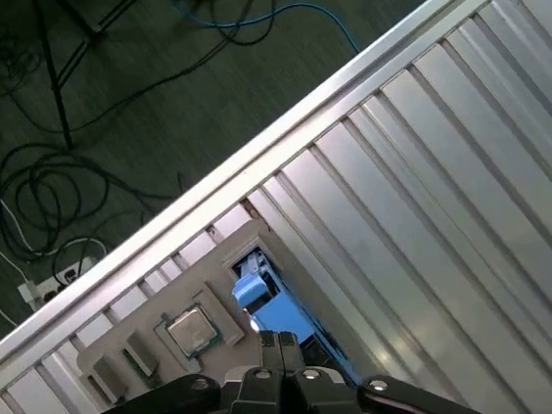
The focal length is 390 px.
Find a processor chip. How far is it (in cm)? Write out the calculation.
Position in the image: (193, 330)
Endpoints: (181, 315), (204, 347)
Apparent size = sqrt((204 - 181)^2 + (347 - 315)^2) = 39 px
Physical size: about 3.4 cm
Depth = focal length * physical size / apparent size = 390 * 3.4 / 39 = 34.0 cm
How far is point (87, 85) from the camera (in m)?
1.21
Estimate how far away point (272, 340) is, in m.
0.14
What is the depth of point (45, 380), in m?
0.35
